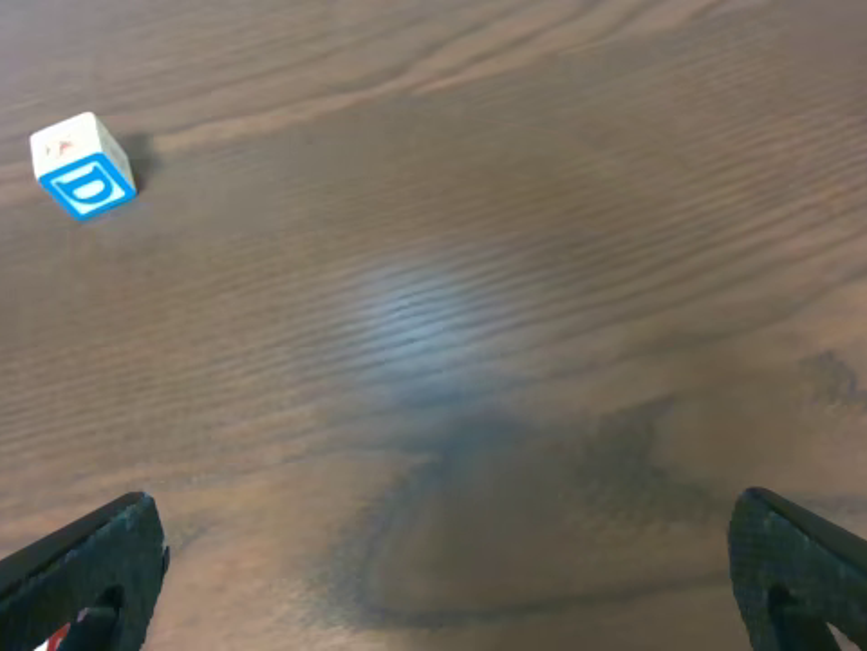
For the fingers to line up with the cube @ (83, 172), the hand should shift 15.5 cm left.
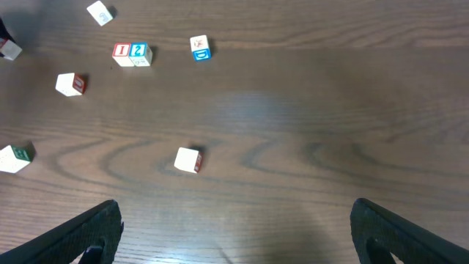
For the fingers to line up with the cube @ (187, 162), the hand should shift 6.7 cm left.
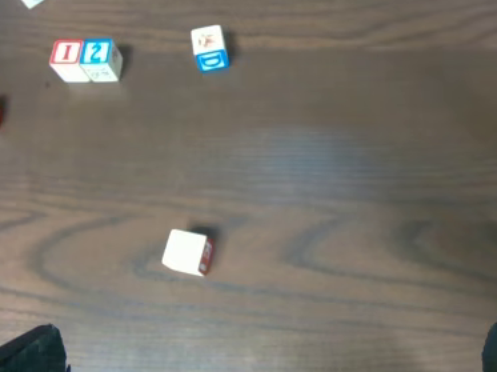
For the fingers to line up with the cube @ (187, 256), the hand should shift 6.7 cm left.
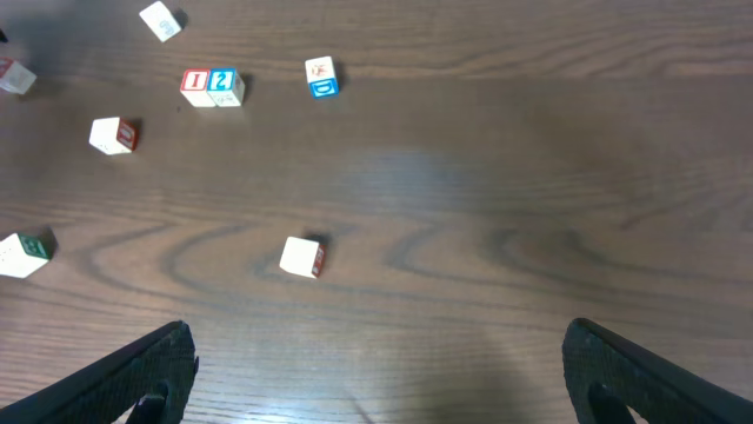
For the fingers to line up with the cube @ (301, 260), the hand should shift 6.7 cm left.
